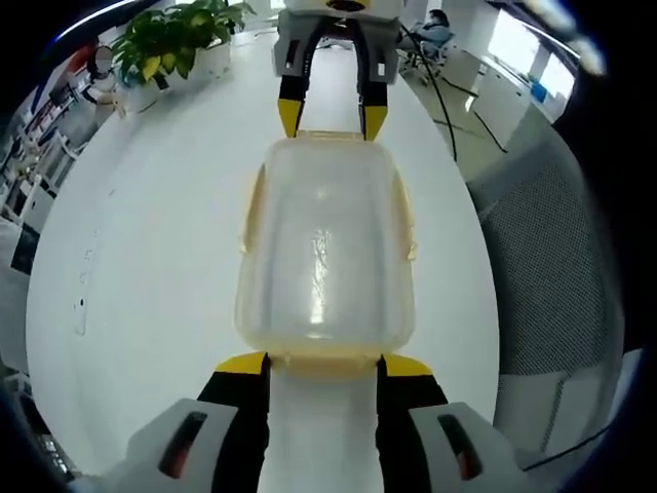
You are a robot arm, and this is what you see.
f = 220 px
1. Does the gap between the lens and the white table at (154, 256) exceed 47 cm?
no
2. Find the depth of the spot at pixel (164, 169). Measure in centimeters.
26.0 cm
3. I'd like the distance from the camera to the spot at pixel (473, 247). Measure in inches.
8.8 in
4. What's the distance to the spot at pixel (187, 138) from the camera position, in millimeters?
289 mm
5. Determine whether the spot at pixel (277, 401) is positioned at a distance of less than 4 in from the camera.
no
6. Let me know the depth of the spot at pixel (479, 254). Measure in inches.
8.6 in
